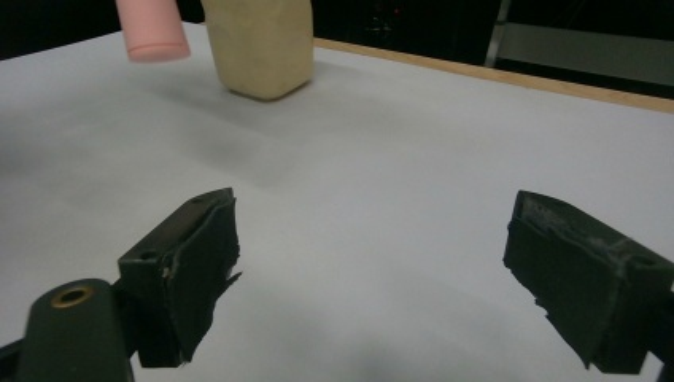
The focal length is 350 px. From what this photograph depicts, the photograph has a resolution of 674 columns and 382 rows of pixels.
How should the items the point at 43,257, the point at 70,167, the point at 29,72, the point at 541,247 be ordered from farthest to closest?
the point at 29,72
the point at 70,167
the point at 43,257
the point at 541,247

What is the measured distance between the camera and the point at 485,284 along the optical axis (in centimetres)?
17.9

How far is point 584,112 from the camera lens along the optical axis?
12.84 inches

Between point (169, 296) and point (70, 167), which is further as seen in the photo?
point (70, 167)

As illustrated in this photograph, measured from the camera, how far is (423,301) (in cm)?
17.2

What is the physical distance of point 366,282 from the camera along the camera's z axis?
180mm

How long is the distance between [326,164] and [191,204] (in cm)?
18.3

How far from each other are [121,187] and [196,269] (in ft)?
0.695

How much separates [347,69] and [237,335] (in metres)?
0.340

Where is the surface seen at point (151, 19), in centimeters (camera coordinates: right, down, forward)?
(-9.5, -8.8, 17.7)

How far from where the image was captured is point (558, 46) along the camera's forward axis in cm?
141.7

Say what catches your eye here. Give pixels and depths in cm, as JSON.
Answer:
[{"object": "cup", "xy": [258, 48], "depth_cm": 30.9}]

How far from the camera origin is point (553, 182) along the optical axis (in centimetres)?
24.3

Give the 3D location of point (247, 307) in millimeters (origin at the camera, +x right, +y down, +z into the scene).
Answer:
(-44, 58, 169)

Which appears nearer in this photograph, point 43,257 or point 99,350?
point 99,350

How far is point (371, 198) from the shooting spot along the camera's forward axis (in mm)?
232

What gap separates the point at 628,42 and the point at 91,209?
1746 mm

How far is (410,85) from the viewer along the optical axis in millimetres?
379
